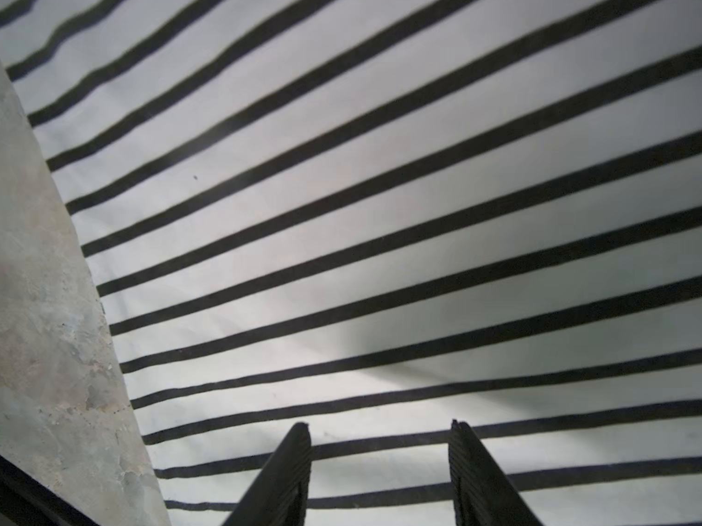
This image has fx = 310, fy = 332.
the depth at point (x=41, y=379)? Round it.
Approx. 19 centimetres.
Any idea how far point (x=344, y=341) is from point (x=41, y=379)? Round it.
Approx. 19 centimetres.
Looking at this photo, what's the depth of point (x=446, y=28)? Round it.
Approx. 9 centimetres.
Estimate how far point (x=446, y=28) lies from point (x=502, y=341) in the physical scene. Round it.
Approx. 9 centimetres.
